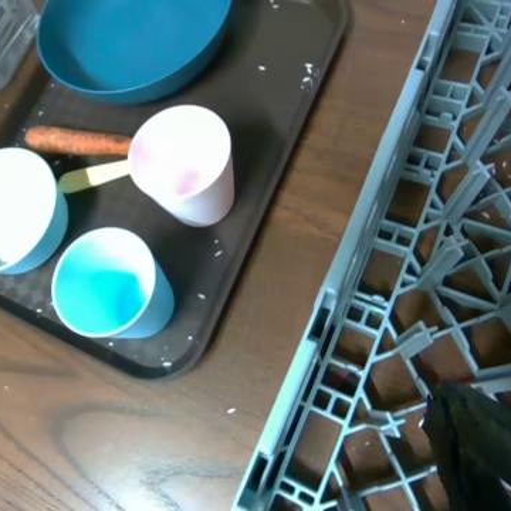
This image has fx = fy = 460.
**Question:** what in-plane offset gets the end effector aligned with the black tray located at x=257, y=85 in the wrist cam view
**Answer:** Right 6.0 cm / up 3.5 cm

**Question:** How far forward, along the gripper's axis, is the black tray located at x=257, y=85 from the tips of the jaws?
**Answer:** 39.0 cm

